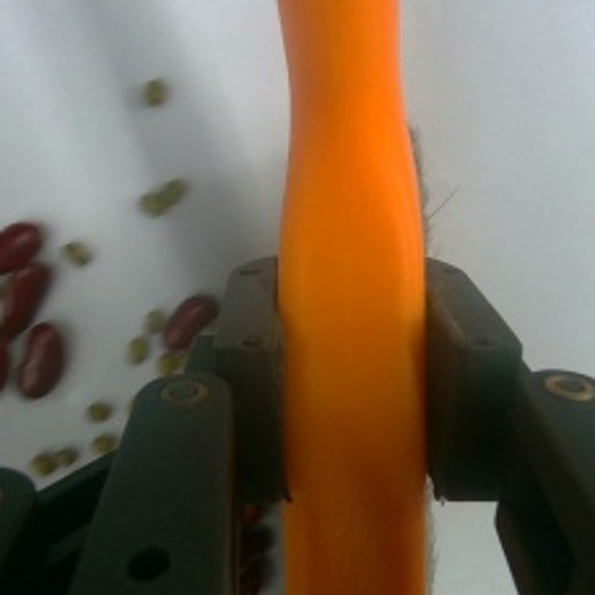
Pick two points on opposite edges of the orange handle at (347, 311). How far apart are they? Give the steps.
True span ≈ 2.0 cm
Edge pixels: (281, 312), (422, 310)
Span in the image = √((422 - 281)² + (312 - 310)²) = 141 px
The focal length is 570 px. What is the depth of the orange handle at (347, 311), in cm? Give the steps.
Depth = focal length × true span / span in the image = 570 × 2.0 / 141 = 8.1 cm
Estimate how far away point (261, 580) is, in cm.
13.2
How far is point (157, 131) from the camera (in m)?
0.123
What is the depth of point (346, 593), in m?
0.077
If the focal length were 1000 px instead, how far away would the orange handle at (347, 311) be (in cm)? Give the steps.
Depth = focal length × true span / span in the image = 1000 × 2.0 / 141 = 14.2 cm
